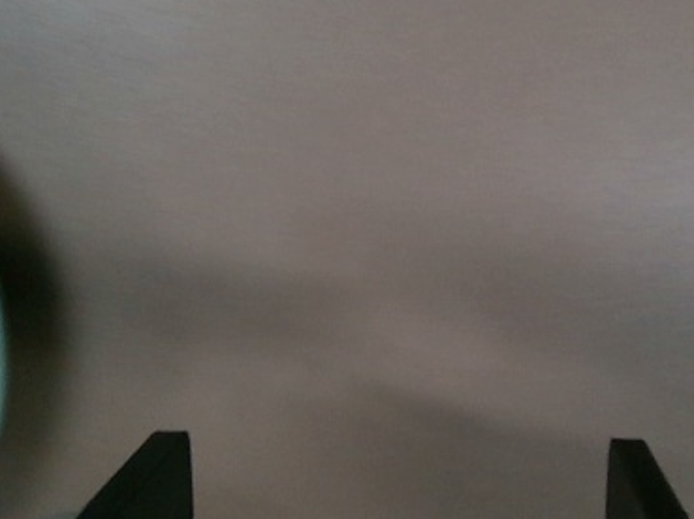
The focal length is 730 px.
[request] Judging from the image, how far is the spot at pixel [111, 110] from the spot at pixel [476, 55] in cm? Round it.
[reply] About 12 cm.
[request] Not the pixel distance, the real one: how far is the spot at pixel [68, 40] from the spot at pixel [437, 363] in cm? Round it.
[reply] About 16 cm.
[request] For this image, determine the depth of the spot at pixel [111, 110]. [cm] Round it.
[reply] About 24 cm.
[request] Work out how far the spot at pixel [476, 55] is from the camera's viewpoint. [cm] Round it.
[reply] About 24 cm.
